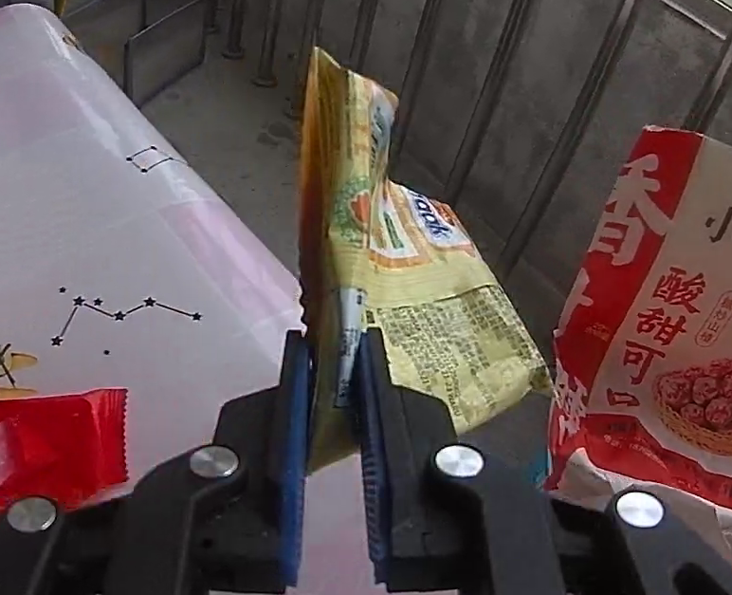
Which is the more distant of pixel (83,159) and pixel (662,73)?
Pixel (662,73)
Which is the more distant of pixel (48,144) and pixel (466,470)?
Pixel (48,144)
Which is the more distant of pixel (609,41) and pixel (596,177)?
Pixel (596,177)
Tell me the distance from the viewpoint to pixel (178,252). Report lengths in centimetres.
Approximately 29.6 cm
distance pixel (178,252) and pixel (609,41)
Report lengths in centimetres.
Approximately 58.1 cm
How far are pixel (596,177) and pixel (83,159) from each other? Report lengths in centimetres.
Approximately 74.7 cm
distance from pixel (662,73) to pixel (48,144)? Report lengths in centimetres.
Approximately 74.0 cm
